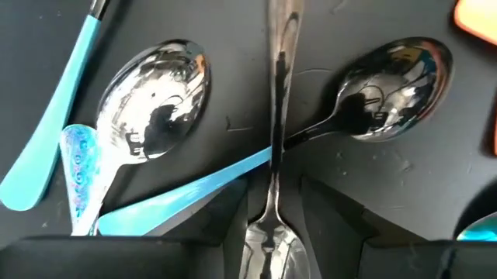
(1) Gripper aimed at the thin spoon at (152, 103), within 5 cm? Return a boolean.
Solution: False
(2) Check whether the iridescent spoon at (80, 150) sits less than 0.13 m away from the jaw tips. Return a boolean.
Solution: True
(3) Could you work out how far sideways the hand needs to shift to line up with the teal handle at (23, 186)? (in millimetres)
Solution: Left: 113 mm
